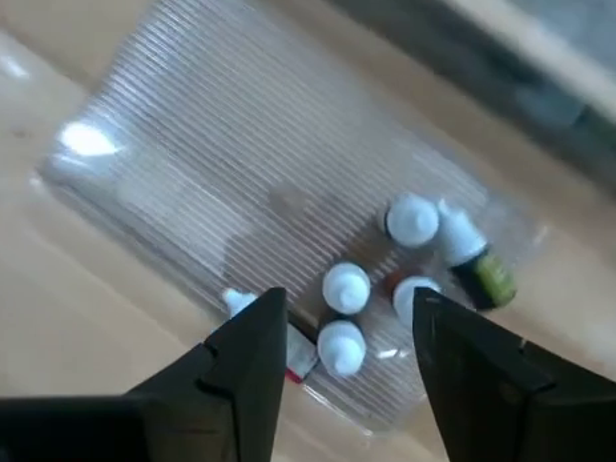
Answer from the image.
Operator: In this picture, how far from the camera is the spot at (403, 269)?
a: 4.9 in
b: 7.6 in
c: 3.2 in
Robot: b
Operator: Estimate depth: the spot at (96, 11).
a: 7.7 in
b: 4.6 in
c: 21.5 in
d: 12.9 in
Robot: a
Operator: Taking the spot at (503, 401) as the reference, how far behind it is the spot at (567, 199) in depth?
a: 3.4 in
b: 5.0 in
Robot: b
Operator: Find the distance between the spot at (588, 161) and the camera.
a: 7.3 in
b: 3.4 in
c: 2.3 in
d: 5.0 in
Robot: a
